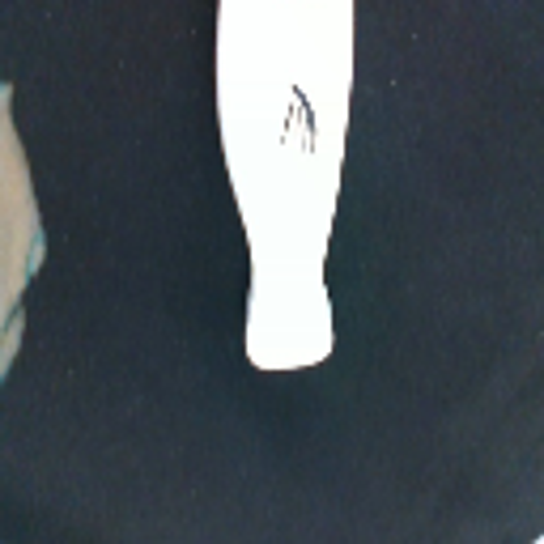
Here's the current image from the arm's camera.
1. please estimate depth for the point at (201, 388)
Along the camera's viewing axis, the point at (201, 388) is 15.8 cm out.
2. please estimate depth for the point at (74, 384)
Along the camera's viewing axis, the point at (74, 384) is 15.7 cm out.
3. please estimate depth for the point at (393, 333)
Along the camera's viewing axis, the point at (393, 333) is 15.1 cm out.
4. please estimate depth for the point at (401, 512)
Along the camera's viewing axis, the point at (401, 512) is 17.8 cm out.
